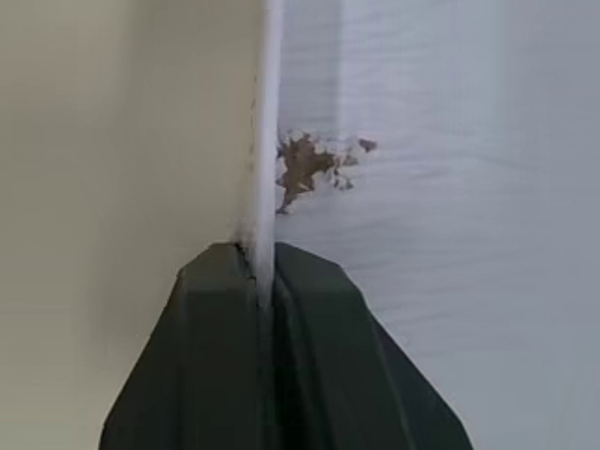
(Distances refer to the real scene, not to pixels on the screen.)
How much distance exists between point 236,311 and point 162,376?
10 mm

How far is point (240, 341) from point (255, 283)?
1.2 cm

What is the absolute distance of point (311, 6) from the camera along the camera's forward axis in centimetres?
11.6

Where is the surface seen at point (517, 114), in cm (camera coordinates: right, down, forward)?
(3.3, -1.7, 12.1)

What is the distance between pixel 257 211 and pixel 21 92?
47mm

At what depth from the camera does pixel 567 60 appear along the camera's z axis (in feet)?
0.402

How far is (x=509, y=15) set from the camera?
121mm

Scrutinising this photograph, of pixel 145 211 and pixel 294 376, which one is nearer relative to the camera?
pixel 294 376

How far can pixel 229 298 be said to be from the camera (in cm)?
7.6

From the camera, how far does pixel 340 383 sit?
0.221ft

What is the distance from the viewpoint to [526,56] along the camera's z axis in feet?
0.397

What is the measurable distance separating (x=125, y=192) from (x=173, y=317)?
46 mm

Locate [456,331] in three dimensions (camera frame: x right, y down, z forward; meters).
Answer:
(0.023, 0.016, 0.115)

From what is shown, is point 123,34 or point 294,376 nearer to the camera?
point 294,376

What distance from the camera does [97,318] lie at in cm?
11.4

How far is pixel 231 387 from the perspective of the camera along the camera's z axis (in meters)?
0.065

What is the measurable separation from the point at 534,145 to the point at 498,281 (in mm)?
22

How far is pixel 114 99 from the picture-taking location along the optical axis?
0.116 meters

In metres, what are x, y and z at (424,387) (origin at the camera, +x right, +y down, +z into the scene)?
(0.011, 0.015, 0.072)

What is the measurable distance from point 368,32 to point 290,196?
2.9 cm

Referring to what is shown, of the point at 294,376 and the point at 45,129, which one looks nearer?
the point at 294,376
